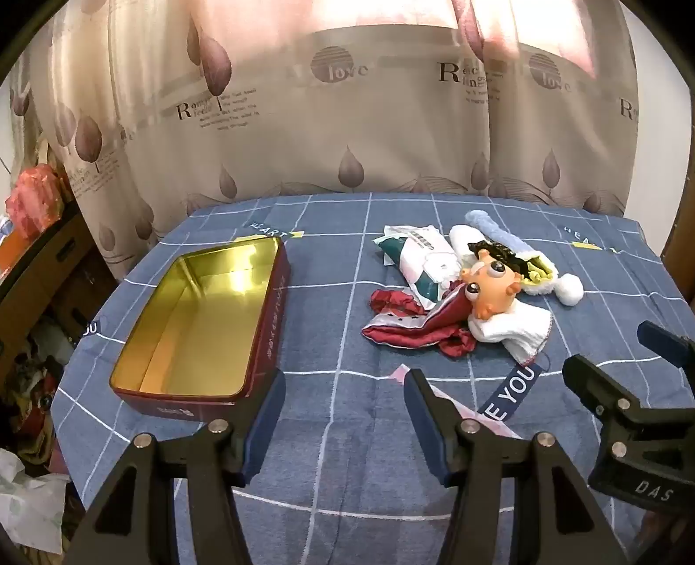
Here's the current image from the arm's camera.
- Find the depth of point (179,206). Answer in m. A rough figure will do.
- 0.60m
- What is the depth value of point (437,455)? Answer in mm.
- 65mm
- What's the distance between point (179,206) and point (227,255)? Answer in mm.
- 404mm
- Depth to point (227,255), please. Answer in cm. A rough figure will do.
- 36cm
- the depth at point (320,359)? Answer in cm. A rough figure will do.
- 25cm
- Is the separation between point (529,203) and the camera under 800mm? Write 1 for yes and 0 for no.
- 1
